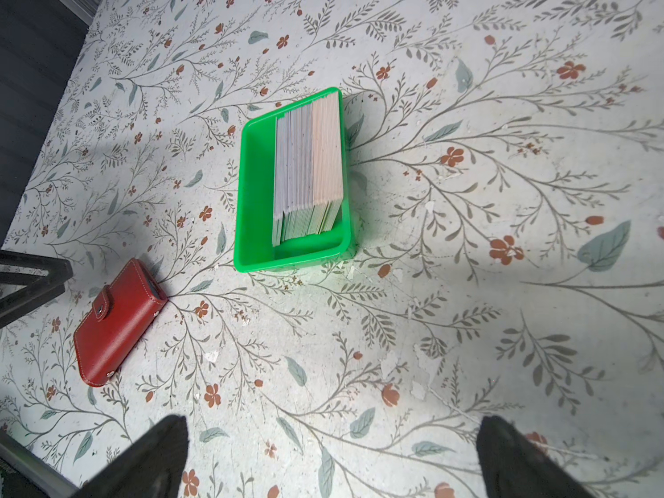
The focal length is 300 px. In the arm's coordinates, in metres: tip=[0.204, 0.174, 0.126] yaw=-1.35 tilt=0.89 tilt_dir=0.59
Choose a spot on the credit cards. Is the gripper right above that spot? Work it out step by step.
Credit cards: at (308, 172)
Going straight down, the gripper lands at: (405, 402)
Gap right in the image ≈ -0.047 m
Gap up in the image ≈ 0.144 m
Image right, in the arm's axes = (cos(yaw), sin(yaw)) = (cos(-1.35), sin(-1.35)) = (0.219, -0.976)
Image up, in the arm's axes = (-sin(yaw), cos(yaw)) = (0.976, 0.219)
Move = gap right × image right + gap up × image up = -0.047 × (0.219, -0.976) + 0.144 × (0.976, 0.219) = (0.130, 0.077) m
Goal = tip + move = (0.204, 0.174) + (0.130, 0.077) = (0.334, 0.251) m
Distance to move = √(0.130² + 0.077²) = 0.151 m
Lined up (within 0.02 m)? 0.151 ≥ 0.02, so no
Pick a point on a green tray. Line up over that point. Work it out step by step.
Green tray: at (254, 186)
Going straight down, the gripper lands at: (405, 402)
Gap right in the image ≈ -0.107 m
Gap up in the image ≈ 0.157 m
Image right, in the arm's axes = (cos(yaw), sin(yaw)) = (cos(-1.35), sin(-1.35)) = (0.219, -0.976)
Image up, in the arm's axes = (-sin(yaw), cos(yaw)) = (0.976, 0.219)
Move = gap right × image right + gap up × image up = -0.107 × (0.219, -0.976) + 0.157 × (0.976, 0.219) = (0.130, 0.139) m
Goal = tip + move = (0.204, 0.174) + (0.130, 0.139) = (0.334, 0.313) m
Distance to move = √(0.130² + 0.139²) = 0.190 m
Lined up to begin with (within 0.02 m)? 0.190 ≥ 0.02, so no
